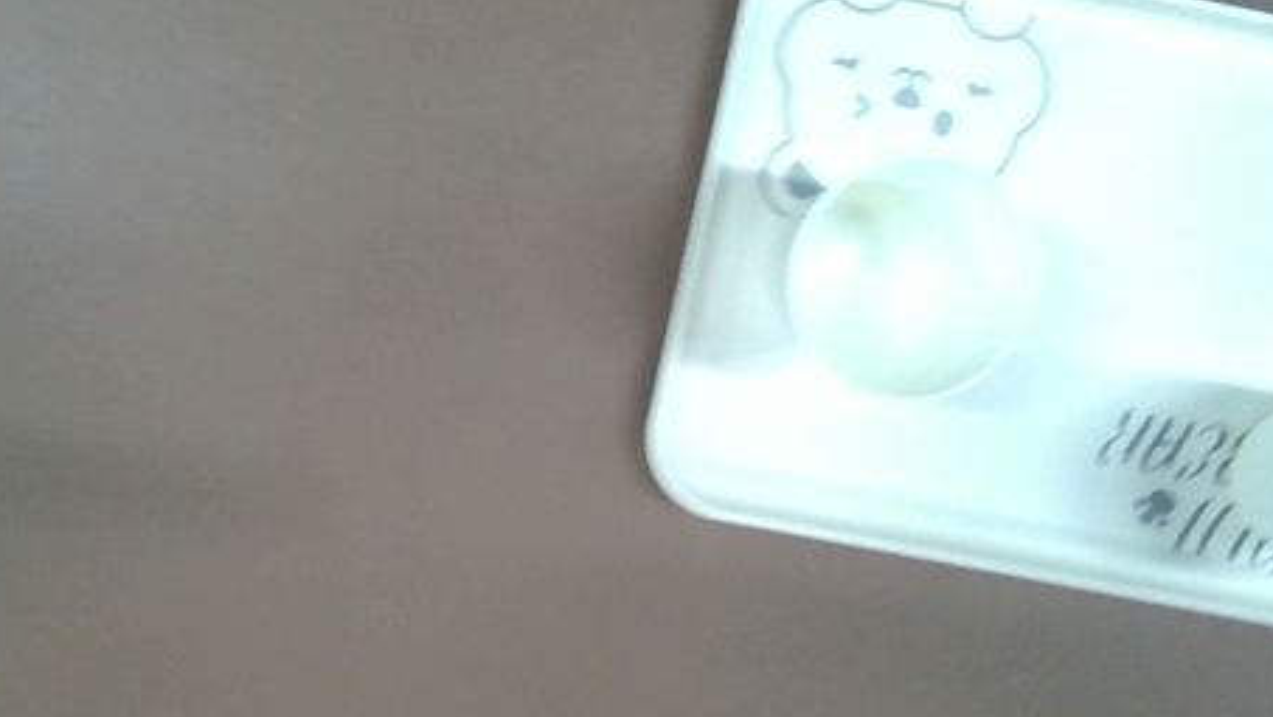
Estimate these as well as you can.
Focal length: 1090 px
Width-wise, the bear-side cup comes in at 89 mm.
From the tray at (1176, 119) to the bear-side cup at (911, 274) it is 112 mm.
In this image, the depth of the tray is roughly 400 mm.
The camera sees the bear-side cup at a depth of 408 mm.
